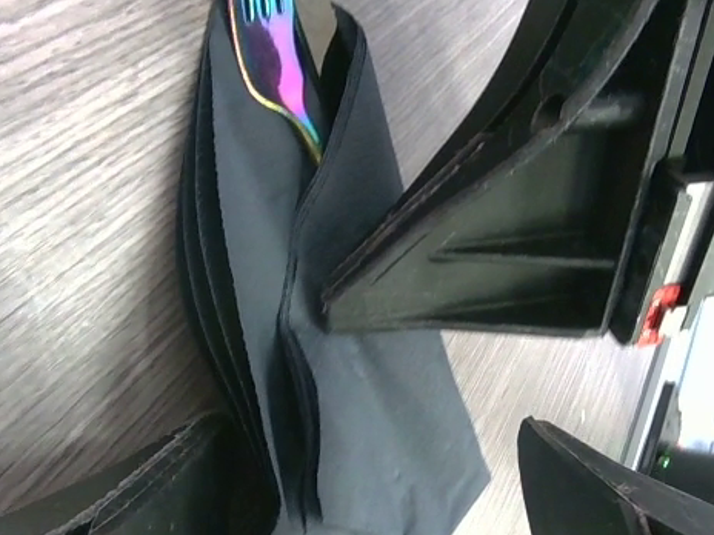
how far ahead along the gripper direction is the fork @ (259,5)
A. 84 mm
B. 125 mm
A
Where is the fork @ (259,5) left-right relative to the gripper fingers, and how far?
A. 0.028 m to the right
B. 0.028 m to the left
B
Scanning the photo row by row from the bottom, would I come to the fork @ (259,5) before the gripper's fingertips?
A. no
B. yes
A
